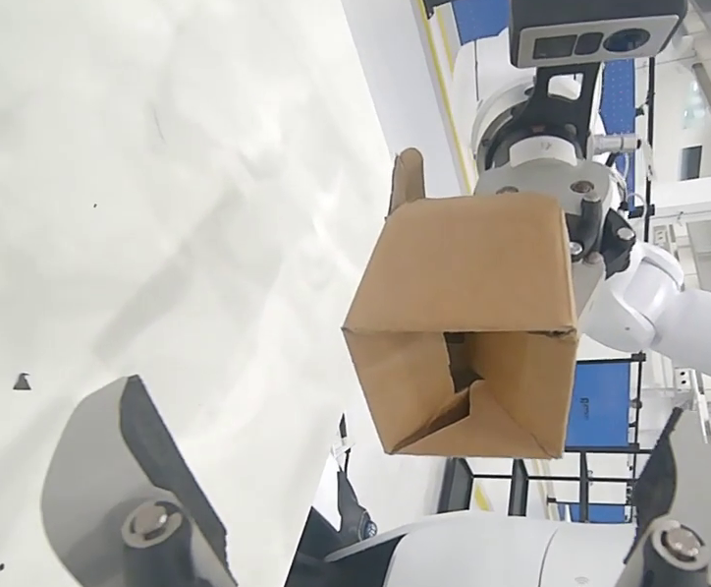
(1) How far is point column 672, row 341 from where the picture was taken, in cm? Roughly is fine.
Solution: 46 cm
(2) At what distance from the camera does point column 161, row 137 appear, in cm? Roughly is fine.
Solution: 33 cm
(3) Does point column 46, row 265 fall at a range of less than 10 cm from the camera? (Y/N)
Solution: N
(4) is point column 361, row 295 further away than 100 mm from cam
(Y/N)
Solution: Y
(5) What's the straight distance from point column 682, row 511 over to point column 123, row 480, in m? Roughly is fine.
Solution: 0.10 m
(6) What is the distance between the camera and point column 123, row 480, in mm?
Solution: 80 mm
